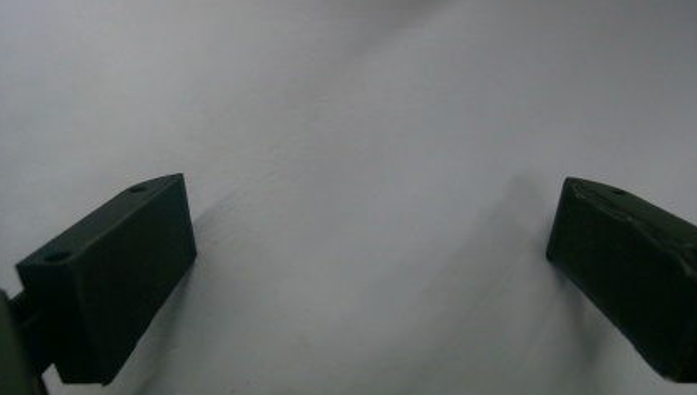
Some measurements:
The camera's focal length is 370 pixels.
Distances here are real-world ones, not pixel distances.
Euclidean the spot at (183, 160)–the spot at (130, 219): 5 cm
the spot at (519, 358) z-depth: 9 cm
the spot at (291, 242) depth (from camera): 10 cm
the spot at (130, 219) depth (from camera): 6 cm
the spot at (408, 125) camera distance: 11 cm
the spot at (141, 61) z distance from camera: 12 cm
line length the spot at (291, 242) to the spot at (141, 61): 8 cm
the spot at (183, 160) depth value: 11 cm
